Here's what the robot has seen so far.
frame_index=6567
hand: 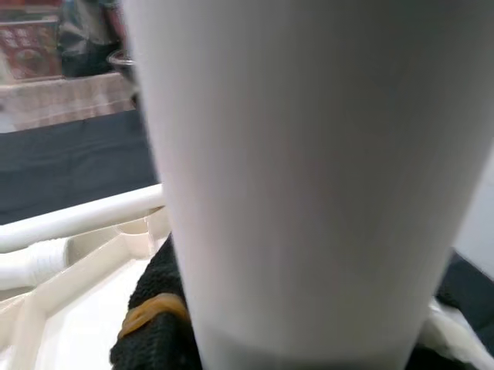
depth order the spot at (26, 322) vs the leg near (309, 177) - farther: the spot at (26, 322)
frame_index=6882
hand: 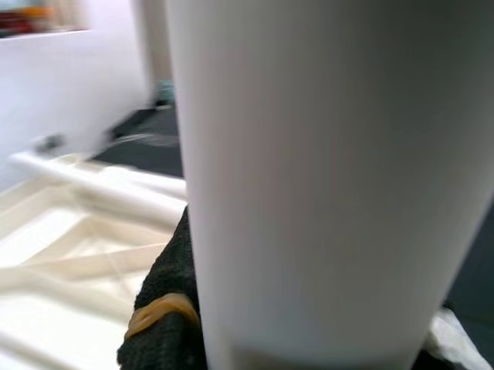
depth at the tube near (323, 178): 4.8 centimetres
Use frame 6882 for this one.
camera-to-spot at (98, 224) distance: 37.2 centimetres
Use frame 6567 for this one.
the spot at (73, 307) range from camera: 29.3 centimetres
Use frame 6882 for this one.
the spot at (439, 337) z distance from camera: 6.7 centimetres
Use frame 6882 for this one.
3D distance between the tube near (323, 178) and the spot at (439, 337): 4.9 centimetres
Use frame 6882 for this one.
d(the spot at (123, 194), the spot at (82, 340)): 16.7 centimetres
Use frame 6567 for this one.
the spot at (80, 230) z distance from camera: 34.6 centimetres
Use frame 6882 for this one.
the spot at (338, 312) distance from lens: 6.1 centimetres
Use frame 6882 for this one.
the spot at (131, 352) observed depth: 6.2 centimetres
